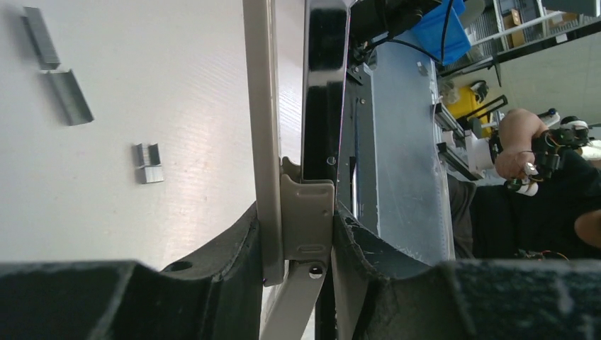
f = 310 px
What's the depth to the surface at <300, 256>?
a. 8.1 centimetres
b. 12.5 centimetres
b
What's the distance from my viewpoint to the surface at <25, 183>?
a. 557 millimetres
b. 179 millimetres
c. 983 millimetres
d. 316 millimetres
b
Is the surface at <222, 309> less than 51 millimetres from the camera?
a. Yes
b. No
b
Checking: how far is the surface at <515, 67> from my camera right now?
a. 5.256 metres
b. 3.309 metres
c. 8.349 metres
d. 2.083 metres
b
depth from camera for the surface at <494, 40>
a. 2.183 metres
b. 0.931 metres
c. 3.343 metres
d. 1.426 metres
c
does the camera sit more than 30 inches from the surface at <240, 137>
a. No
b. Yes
a
